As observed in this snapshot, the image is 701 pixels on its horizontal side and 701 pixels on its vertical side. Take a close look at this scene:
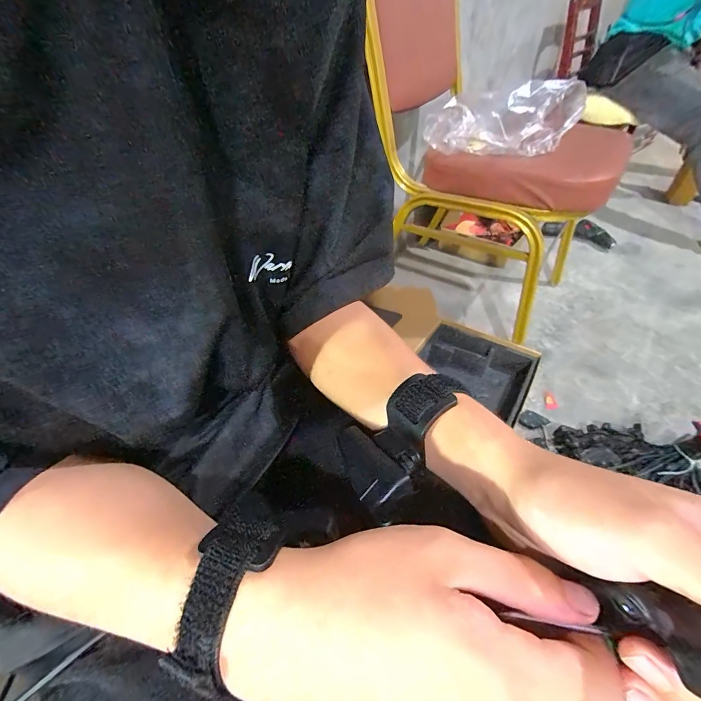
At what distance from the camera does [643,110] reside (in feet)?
4.306

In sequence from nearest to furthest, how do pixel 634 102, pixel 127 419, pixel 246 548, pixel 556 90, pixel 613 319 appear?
1. pixel 246 548
2. pixel 127 419
3. pixel 556 90
4. pixel 613 319
5. pixel 634 102

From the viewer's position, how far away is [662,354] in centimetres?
96.8

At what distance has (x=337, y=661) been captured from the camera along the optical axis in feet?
0.411

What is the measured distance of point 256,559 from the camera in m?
0.146

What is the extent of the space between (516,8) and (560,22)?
1.261 feet

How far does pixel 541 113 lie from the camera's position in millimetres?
630

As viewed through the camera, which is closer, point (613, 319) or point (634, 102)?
point (613, 319)

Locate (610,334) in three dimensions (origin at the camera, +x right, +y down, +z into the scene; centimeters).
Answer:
(76.2, -4.6, 102.7)

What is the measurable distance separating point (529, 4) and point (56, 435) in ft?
5.880

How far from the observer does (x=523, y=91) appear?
604 mm

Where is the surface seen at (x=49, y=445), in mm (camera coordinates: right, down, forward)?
(-184, 58, 214)

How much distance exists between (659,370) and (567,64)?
118.4cm

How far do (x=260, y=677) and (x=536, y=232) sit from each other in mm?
773

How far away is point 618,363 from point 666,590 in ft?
3.311

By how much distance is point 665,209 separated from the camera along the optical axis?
4.998ft

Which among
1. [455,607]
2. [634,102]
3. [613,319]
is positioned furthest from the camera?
[634,102]

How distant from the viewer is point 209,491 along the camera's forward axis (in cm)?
24.6

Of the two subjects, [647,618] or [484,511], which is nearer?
[647,618]

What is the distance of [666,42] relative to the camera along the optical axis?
1.180m

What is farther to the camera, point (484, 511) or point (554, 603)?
point (484, 511)

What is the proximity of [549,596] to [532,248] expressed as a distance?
714 millimetres

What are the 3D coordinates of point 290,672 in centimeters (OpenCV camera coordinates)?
(-2.3, 12.1, 13.2)
